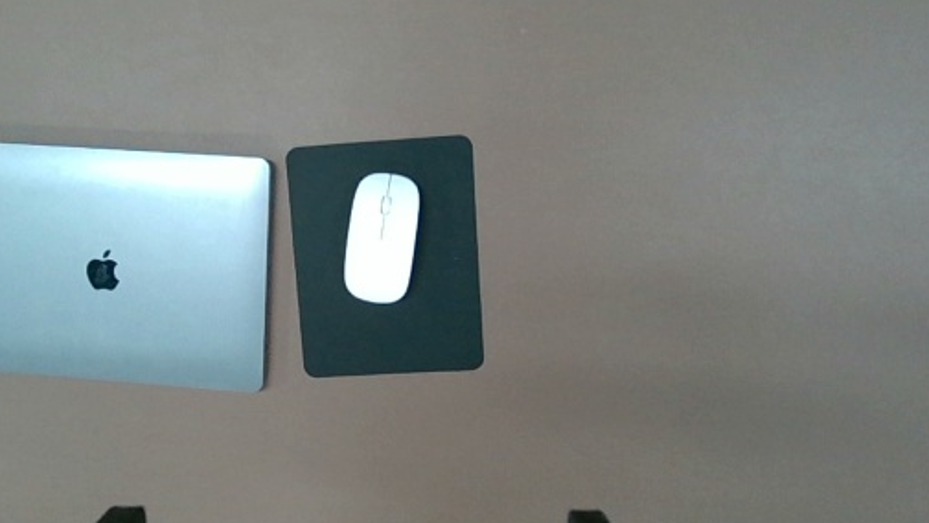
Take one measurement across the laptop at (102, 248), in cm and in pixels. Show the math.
True size ≈ 21.1 cm
Edges: (95, 379), (109, 149)
Size in pixels = sqrt((109 - 95)^2 + (379 - 149)^2) = 230 px
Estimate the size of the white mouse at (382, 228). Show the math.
True size ≈ 11.3 cm
Edges: (374, 303), (388, 173)
Size in pixels = sqrt((388 - 374)^2 + (303 - 173)^2) = 131 px
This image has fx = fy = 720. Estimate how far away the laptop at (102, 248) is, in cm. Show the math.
Depth = focal length * true size / size in pixels = 720 * 21.1 / 230 = 66.1 cm
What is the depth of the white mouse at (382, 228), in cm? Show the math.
Depth = focal length * true size / size in pixels = 720 * 11.3 / 131 = 62.1 cm
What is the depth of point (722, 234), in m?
0.616
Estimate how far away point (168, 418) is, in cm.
66.6
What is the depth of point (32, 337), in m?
0.659
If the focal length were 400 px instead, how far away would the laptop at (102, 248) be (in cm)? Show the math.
Depth = focal length * true size / size in pixels = 400 * 21.1 / 230 = 36.7 cm
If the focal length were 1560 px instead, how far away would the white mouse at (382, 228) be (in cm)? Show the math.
Depth = focal length * true size / size in pixels = 1560 * 11.3 / 131 = 134.6 cm
